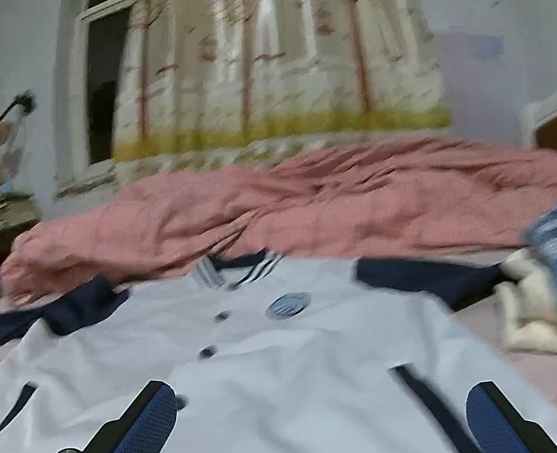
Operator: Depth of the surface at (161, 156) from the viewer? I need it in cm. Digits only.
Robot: 124
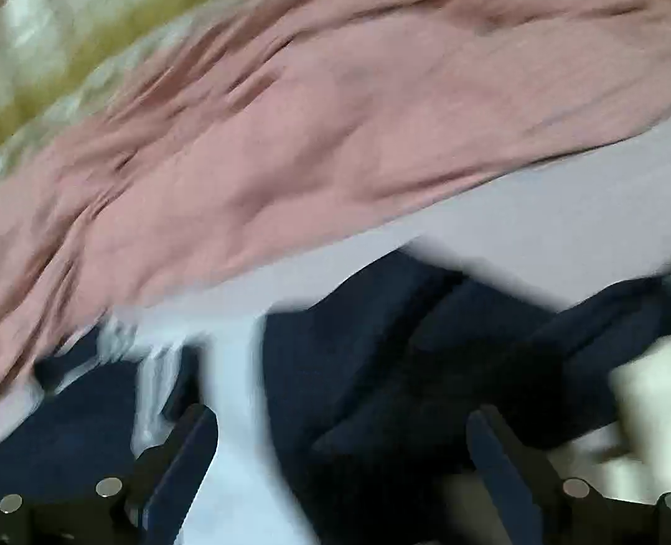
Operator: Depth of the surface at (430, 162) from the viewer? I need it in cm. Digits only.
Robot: 33
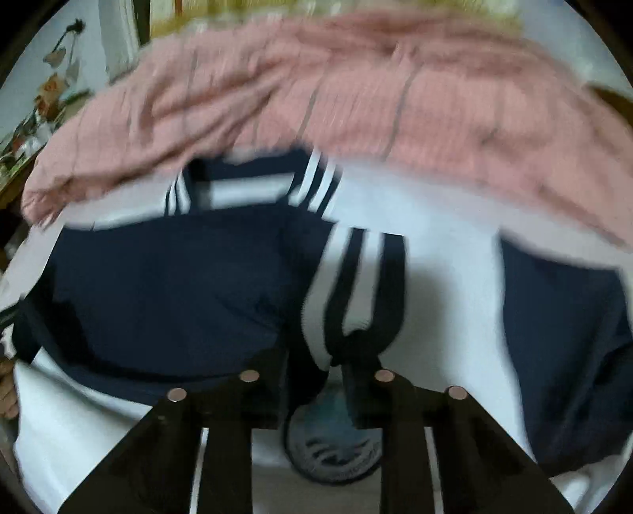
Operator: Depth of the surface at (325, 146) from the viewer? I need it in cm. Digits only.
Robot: 26
